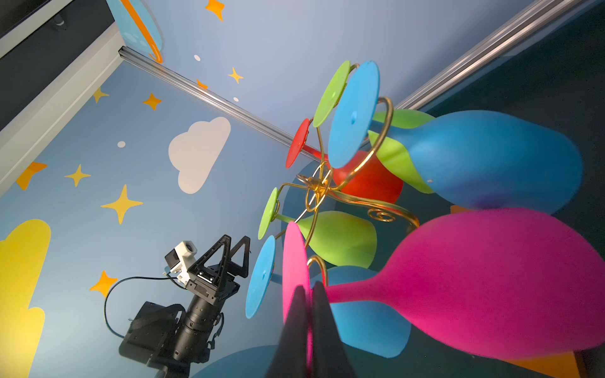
> How far is the spot at pixel (490, 298) from me, looking through this camera? Tell me briefly.
Maybe 4.2 inches.
> So how far away from us is the spot at pixel (117, 147) in this picture? Tell me briefly.
Roughly 27.1 inches.
> What is the depth value of the spot at pixel (276, 306)? Tell me briefly.
Estimated at 29.7 inches.
> Between the spot at pixel (338, 336) and the spot at pixel (293, 92), what's the distance? Tell me briefly.
Estimated: 27.8 inches.
